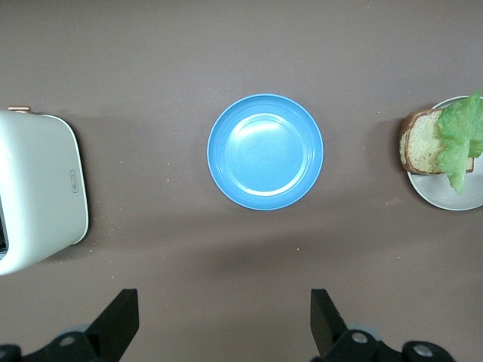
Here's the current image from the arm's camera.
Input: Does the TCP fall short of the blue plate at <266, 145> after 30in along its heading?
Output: no
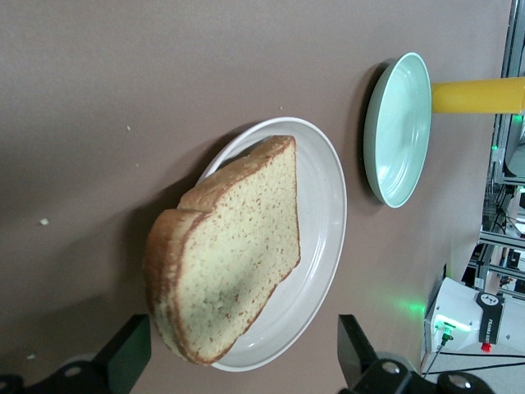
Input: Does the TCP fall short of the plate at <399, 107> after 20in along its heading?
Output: no
